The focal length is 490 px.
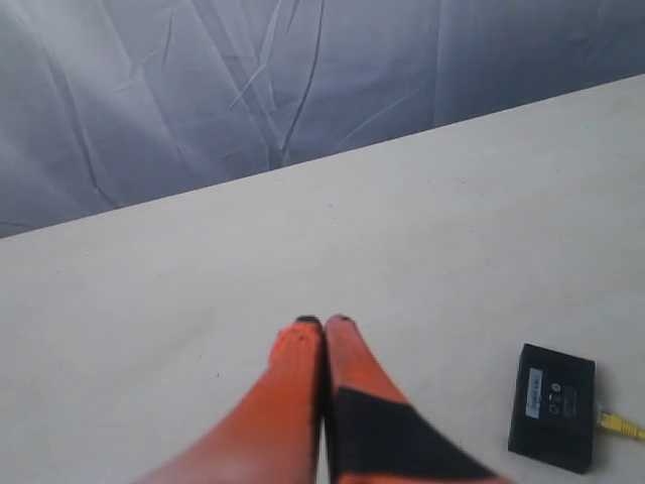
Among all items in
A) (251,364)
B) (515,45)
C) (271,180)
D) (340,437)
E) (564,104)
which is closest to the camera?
(340,437)

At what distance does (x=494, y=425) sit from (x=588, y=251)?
219 millimetres

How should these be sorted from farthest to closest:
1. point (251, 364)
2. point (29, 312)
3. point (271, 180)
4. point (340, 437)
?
point (271, 180)
point (29, 312)
point (251, 364)
point (340, 437)

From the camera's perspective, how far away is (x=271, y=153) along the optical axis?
803mm

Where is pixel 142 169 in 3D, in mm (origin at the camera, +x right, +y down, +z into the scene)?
(-268, -75, 748)

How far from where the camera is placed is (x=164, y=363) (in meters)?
0.465

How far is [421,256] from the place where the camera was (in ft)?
1.726

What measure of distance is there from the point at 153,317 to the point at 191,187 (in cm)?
33.8

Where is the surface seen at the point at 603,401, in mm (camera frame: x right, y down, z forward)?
(227, 146, 403)

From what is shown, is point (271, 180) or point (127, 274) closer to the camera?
point (127, 274)

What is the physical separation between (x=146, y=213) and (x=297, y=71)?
29.4 cm

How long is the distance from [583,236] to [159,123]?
560 mm

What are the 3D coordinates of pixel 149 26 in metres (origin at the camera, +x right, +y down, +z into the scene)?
(-0.211, -0.238, 0.618)

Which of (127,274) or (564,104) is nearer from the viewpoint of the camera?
(127,274)

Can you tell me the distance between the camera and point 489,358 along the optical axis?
440 mm

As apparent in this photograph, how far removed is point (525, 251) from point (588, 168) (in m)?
0.162

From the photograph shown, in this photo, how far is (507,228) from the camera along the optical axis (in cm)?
54.4

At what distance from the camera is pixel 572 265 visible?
502 millimetres

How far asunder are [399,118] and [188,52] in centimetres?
34.6

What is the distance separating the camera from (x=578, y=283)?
19.14 inches

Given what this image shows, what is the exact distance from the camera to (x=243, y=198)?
0.615 metres

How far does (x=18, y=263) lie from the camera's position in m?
0.570
